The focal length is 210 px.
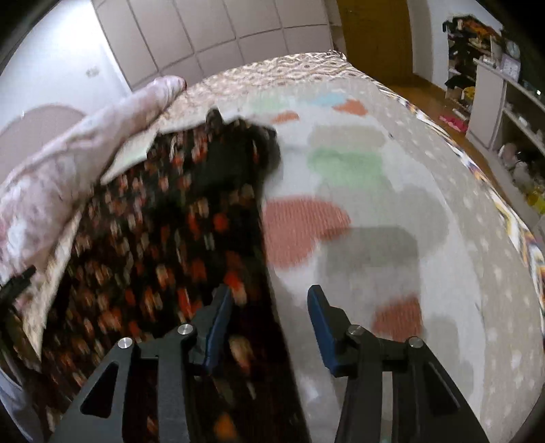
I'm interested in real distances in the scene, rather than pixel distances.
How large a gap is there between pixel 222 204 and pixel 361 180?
0.158 m

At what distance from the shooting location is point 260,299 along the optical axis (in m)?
0.154

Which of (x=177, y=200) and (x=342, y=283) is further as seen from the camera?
(x=177, y=200)

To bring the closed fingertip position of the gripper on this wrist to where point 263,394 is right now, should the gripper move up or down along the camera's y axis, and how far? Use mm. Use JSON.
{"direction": "down", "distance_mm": 80}

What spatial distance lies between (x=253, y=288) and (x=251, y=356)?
53 millimetres

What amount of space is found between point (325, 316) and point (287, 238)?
0.121 metres

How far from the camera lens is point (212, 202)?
0.207 meters

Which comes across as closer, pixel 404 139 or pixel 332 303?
pixel 332 303

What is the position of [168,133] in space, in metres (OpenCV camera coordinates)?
(-0.228, -0.227, 0.394)

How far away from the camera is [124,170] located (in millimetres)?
363

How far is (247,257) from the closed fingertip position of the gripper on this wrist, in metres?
0.055

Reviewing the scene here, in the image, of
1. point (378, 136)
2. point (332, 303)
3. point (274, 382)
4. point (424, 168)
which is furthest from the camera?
point (378, 136)

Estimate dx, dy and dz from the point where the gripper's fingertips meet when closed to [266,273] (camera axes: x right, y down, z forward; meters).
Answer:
(-0.004, -0.002, 0.050)

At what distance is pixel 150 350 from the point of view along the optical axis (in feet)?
0.211

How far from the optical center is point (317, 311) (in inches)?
3.63

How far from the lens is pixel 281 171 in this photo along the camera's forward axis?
0.260 meters

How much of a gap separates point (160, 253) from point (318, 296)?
0.179 meters

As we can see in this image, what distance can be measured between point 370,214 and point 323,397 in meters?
0.173

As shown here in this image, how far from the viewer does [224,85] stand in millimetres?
733

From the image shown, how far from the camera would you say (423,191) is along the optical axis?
0.189 meters

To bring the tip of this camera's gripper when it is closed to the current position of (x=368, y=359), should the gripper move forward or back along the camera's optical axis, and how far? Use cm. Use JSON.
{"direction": "back", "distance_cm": 7.3}

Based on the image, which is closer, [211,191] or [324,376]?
[324,376]

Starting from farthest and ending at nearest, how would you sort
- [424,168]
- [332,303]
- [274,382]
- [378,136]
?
[378,136], [424,168], [332,303], [274,382]

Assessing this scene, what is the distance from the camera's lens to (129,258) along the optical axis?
0.743ft

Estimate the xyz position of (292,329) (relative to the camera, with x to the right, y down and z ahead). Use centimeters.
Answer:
(1.8, 7.5, 15.3)

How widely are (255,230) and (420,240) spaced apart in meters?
0.162

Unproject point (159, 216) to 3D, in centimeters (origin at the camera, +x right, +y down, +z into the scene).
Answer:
(-12.8, -2.1, 22.0)
